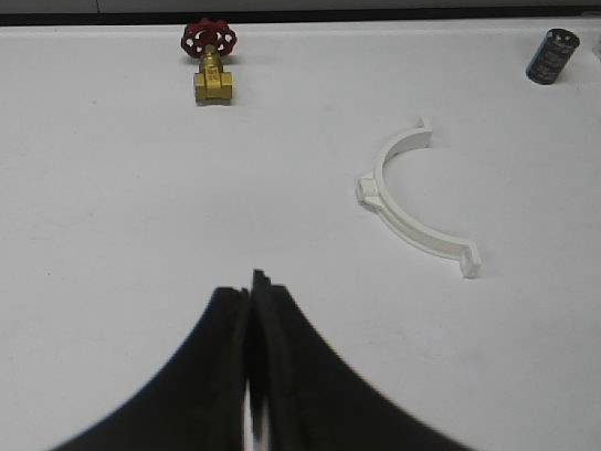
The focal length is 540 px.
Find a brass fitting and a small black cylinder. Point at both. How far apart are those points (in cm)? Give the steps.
Brass fitting: pixel (211, 81), depth ~ 48.1 cm
Small black cylinder: pixel (560, 42), depth ~ 50.6 cm
Difference in the image plane ~ 32.4 cm
Depth difference = 50.6 - 48.1 = 2.5 cm
Distance = sqrt(difference in the image plane**2 + depth difference**2) = sqrt(32.4**2 + 2.5**2) = 32.5 cm
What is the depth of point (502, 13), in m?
0.61
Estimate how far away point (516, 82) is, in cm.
53.7
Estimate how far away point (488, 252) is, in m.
0.41
